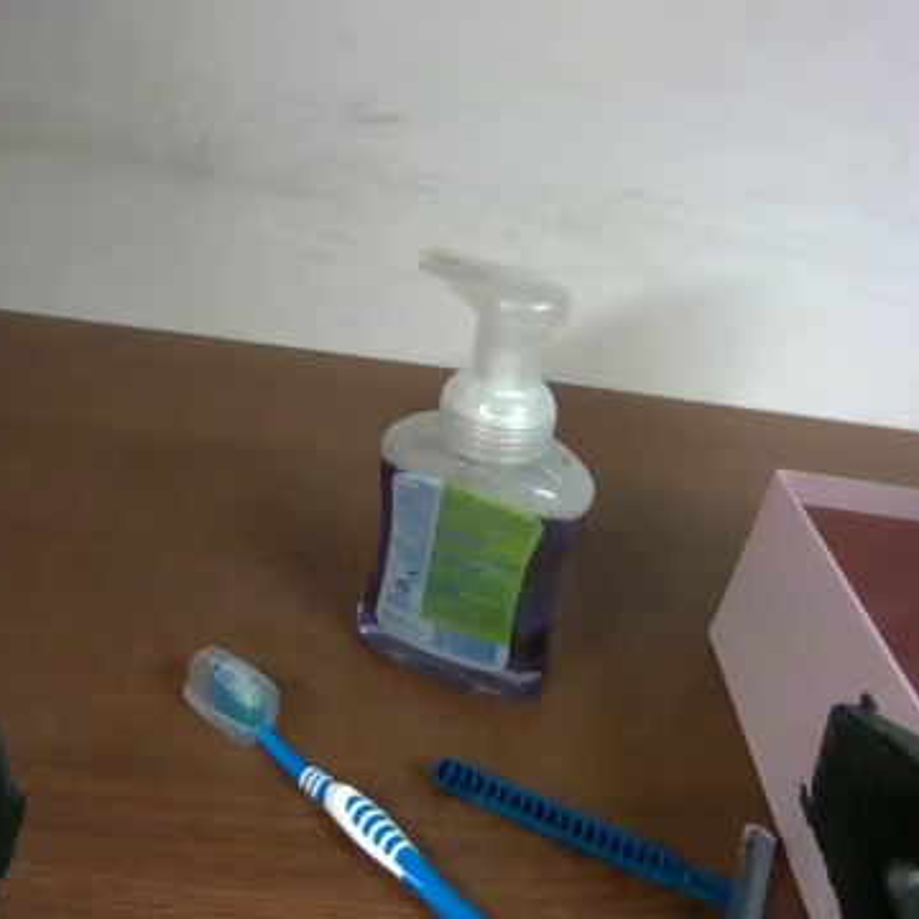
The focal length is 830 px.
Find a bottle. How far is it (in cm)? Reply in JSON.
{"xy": [483, 483], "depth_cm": 29.2}
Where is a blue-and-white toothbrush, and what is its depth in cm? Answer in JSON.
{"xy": [233, 700], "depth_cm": 29.9}
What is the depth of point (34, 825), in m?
0.26
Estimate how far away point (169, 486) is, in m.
0.44
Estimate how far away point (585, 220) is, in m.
0.58
